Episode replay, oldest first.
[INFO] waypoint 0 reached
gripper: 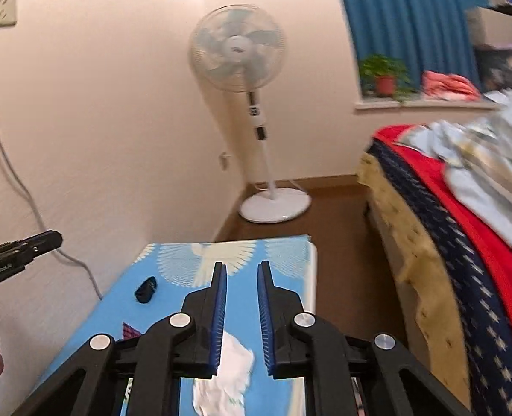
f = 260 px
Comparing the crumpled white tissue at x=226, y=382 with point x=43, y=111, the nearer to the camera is the crumpled white tissue at x=226, y=382.
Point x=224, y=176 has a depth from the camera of 135.8 cm.
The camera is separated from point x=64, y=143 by 44.9 cm.
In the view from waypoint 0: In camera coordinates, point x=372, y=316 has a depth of 74.1 cm.
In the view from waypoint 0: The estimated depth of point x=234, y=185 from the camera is 149.1 cm.
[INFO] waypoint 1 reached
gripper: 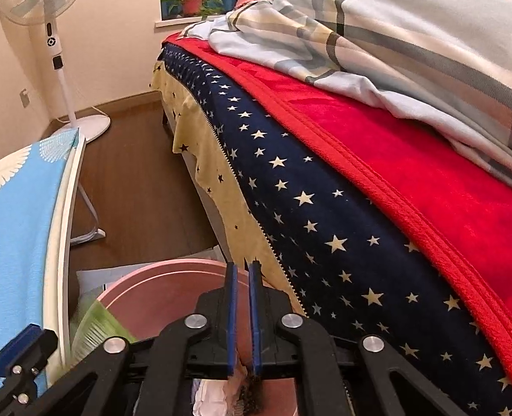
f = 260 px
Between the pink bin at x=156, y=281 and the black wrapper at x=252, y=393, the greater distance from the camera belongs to the black wrapper.
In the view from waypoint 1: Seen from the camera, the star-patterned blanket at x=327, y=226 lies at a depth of 16.1 cm.
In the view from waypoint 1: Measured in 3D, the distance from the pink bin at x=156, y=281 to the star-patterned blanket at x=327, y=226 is 22.1 cm.
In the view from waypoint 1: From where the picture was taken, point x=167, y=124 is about 118.8 cm away.
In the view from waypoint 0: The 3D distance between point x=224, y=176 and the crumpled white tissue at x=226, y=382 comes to 113.7 cm.
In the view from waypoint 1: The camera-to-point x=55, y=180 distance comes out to 33.0 cm.
